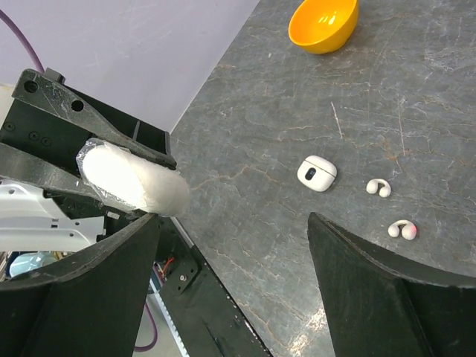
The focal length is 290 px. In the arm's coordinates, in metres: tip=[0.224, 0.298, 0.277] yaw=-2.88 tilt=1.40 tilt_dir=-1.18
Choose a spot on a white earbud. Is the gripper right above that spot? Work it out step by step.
White earbud: pixel (409, 230)
Spot straight below the gripper: (373, 281)
Offset right in the picture ~ 0.052 m
Offset up in the picture ~ 0.046 m
Picture right, in the arm's axes = (cos(yaw), sin(yaw)) = (cos(-2.88), sin(-2.88)) = (-0.966, -0.259)
Picture up, in the arm's axes = (-sin(yaw), cos(yaw)) = (0.259, -0.966)
Move = offset right * picture right + offset up * picture up = 0.052 * (-0.966, -0.259) + 0.046 * (0.259, -0.966) = (-0.038, -0.058) m
New position = tip + move = (0.224, 0.298) + (-0.038, -0.058) = (0.186, 0.240) m
Length of the move = sqrt((-0.038)**2 + (-0.058)**2) = 0.069 m
Lined up (within 0.02 m)? 0.069 >= 0.02, so no
